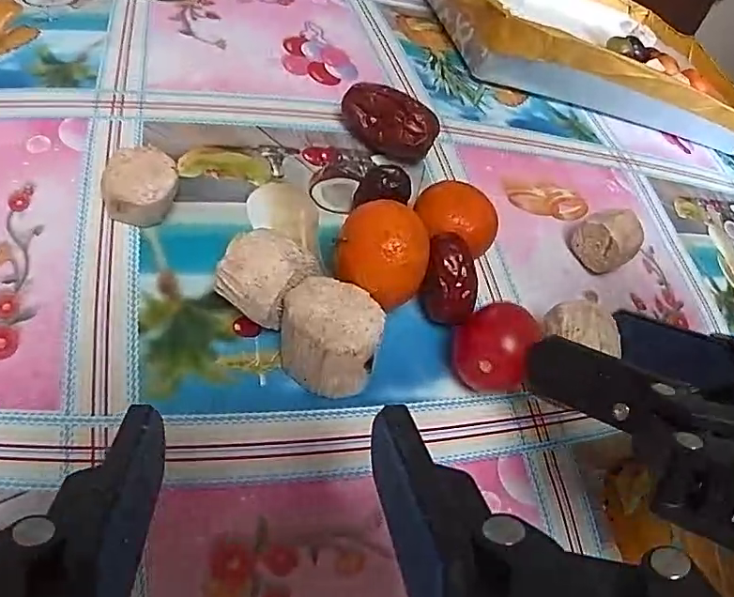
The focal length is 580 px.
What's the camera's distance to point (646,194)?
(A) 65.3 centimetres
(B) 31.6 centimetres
B
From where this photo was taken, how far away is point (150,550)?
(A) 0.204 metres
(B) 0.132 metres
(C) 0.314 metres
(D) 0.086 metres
B
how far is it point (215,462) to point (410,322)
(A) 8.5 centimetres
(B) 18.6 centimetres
A
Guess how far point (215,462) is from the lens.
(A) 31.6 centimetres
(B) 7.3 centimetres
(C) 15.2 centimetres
C
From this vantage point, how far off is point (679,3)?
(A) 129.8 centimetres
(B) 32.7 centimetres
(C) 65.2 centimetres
A
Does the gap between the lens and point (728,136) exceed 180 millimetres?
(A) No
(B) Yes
B
